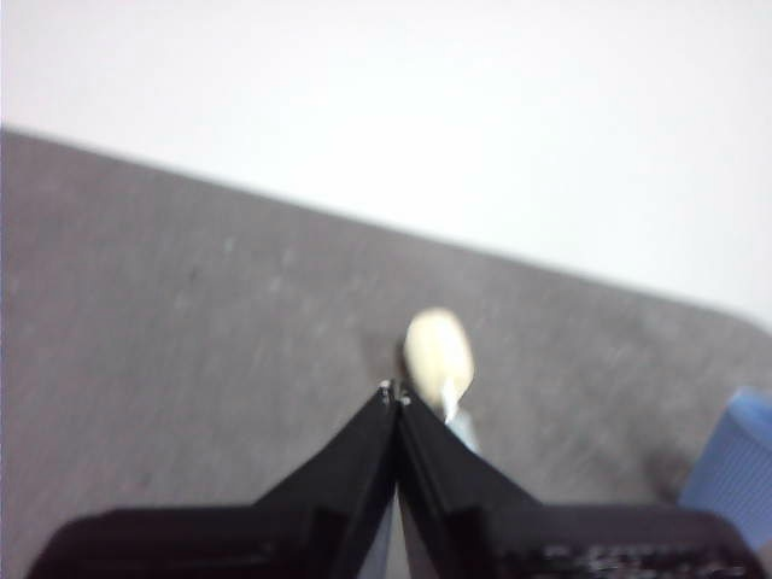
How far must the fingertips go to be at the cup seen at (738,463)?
The gap between the jaw tips and the cup seen at (738,463) is about 0.37 m.

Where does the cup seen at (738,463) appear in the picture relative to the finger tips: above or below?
In the picture, the cup seen at (738,463) is below the finger tips.

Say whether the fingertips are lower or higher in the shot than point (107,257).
The fingertips are lower in the shot.

